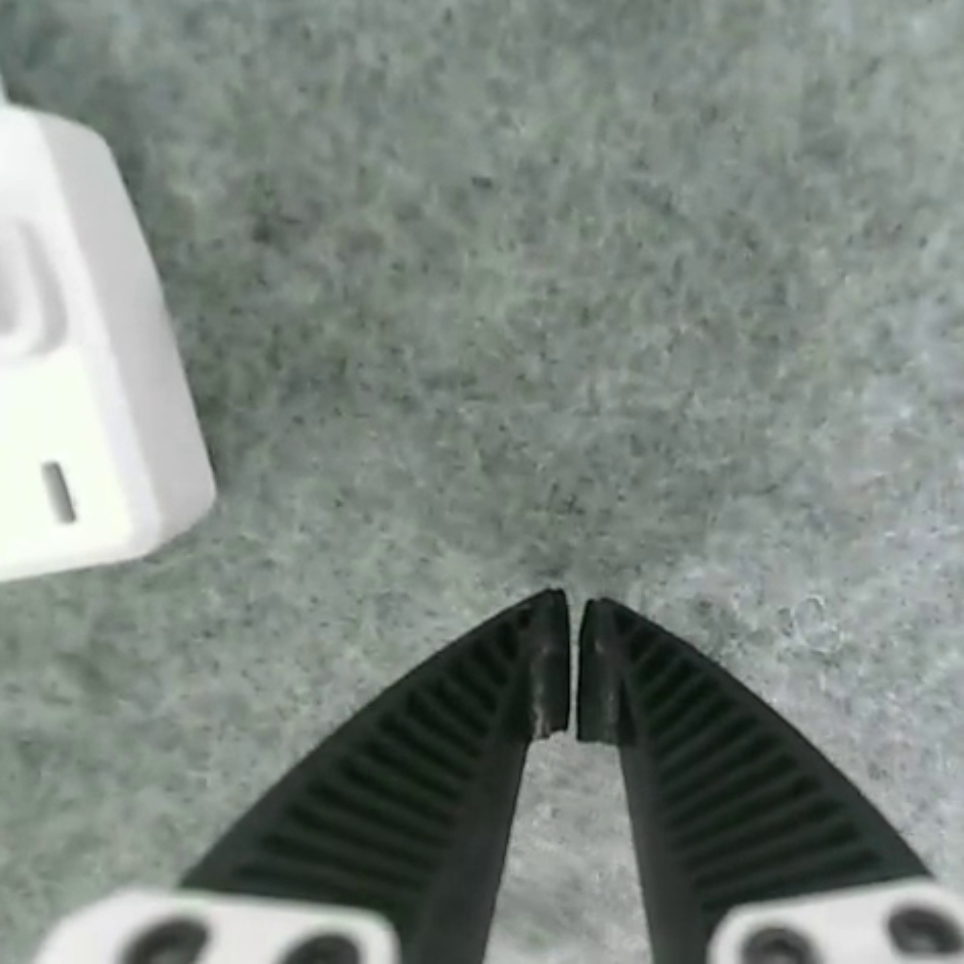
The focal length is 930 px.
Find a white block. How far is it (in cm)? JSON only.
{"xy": [60, 391], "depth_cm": 11.6}
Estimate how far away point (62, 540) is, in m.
0.121
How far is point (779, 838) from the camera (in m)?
0.087
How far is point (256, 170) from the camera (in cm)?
13.8
